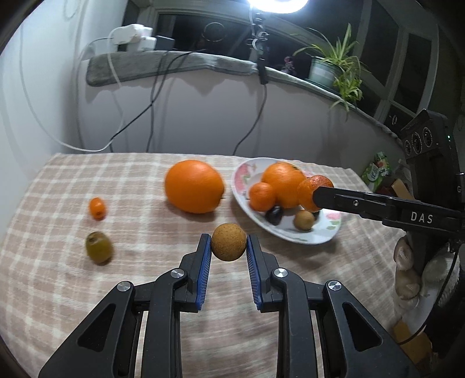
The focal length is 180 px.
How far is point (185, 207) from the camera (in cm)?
20.5
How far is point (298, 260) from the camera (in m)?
0.204
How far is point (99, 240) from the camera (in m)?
0.140
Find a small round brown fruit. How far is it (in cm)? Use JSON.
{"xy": [228, 242], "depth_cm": 10.9}
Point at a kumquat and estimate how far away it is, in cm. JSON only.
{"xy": [97, 208], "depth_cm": 17.6}
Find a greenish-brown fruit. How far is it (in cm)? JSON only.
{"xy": [98, 247], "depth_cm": 13.7}
